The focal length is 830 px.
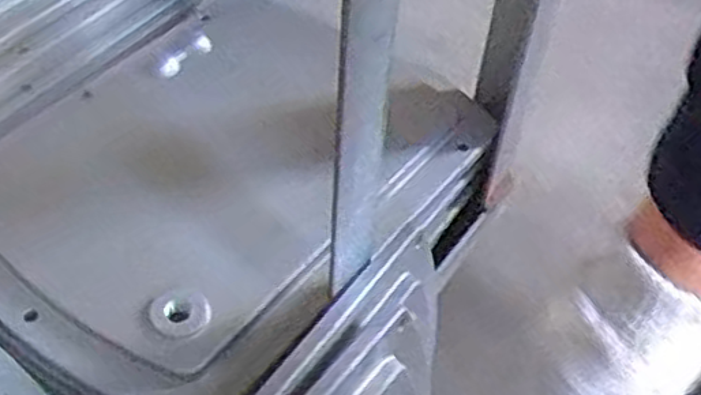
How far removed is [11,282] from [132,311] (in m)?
0.082

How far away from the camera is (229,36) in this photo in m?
0.671

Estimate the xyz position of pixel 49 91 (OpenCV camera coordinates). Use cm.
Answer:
(-22.5, -7.9, 62.3)

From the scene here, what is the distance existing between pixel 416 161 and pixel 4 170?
0.290m

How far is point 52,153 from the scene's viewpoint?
590 mm

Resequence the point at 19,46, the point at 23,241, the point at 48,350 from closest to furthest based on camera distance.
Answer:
the point at 48,350
the point at 23,241
the point at 19,46

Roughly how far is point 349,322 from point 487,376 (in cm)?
31.1

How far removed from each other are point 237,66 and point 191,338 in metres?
0.245

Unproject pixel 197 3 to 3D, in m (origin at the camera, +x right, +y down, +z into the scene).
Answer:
(-0.136, -0.172, 0.743)

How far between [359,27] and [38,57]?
0.365 meters

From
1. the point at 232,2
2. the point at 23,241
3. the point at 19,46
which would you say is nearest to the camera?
the point at 23,241

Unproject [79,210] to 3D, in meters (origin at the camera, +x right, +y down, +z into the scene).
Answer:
(-0.183, 0.009, 0.559)

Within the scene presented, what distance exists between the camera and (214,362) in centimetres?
49.1

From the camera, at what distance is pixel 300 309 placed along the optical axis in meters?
0.521

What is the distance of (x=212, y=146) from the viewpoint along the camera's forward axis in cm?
59.5

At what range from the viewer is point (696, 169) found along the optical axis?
0.370m

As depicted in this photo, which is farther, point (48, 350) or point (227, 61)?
point (227, 61)

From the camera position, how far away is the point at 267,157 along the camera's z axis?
593 mm

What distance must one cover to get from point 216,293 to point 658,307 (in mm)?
263

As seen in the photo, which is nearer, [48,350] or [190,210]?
[48,350]

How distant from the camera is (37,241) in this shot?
54.1 centimetres

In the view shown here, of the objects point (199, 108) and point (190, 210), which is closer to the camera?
point (190, 210)

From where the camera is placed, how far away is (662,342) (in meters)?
0.368
